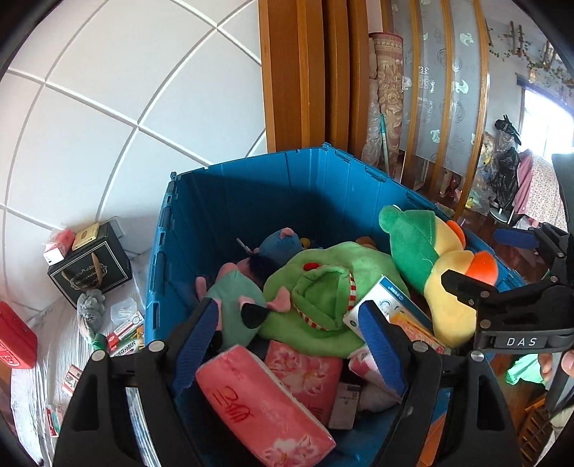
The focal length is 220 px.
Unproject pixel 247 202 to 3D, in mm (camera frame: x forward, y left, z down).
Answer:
(554, 99, -103)

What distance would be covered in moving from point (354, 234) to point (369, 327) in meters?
0.42

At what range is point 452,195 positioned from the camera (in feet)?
7.88

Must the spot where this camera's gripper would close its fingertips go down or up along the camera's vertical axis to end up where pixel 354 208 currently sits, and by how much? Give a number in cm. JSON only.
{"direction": "up", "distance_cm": 11.2}

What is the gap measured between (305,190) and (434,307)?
1.565 ft

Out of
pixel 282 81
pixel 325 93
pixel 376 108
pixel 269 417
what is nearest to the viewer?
pixel 269 417

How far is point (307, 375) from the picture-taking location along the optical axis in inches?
7.97

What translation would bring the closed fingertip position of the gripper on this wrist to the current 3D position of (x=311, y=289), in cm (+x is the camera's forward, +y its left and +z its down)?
(17.1, -3.6, 3.0)

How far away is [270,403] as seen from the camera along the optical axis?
0.13m

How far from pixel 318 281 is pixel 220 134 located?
634 millimetres

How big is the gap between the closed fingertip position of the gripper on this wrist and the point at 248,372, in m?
0.07

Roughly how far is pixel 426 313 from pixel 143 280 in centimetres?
72.7

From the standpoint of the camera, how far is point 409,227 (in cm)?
22.6

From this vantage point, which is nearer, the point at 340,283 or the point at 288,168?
the point at 340,283

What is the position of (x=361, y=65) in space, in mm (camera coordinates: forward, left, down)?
(659, -315, -741)

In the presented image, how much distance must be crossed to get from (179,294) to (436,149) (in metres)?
1.44

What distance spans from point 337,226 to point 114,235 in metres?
0.70

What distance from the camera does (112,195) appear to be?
0.54m

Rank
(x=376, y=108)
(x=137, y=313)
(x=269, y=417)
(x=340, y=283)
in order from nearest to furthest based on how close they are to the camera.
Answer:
1. (x=269, y=417)
2. (x=340, y=283)
3. (x=137, y=313)
4. (x=376, y=108)

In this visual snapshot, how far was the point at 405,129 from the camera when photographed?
1077 millimetres

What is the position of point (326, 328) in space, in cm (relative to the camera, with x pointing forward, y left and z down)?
(24.4, -4.8, 10.1)

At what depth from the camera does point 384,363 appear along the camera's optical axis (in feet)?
0.25

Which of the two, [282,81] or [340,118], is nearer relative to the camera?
[282,81]

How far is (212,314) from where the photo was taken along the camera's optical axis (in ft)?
0.34

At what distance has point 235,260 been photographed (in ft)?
2.00

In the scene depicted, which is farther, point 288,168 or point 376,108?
point 376,108

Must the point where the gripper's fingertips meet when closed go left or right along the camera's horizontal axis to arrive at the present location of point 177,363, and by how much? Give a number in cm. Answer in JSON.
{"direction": "left", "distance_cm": 3.9}
